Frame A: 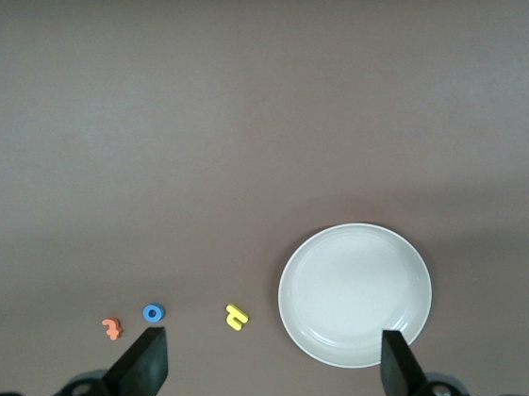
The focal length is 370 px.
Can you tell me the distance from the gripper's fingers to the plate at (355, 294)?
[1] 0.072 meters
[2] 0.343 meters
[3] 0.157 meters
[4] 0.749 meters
2
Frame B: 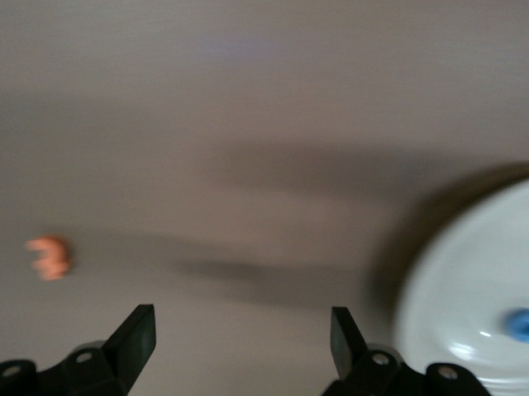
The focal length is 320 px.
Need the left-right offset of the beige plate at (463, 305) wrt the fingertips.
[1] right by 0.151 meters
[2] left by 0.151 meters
1
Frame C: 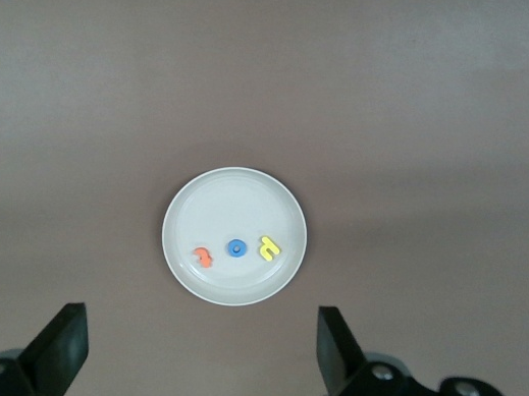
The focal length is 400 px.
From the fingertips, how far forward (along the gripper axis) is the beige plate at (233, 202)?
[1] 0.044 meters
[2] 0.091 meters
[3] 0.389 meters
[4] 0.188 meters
3
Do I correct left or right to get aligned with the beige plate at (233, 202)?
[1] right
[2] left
1
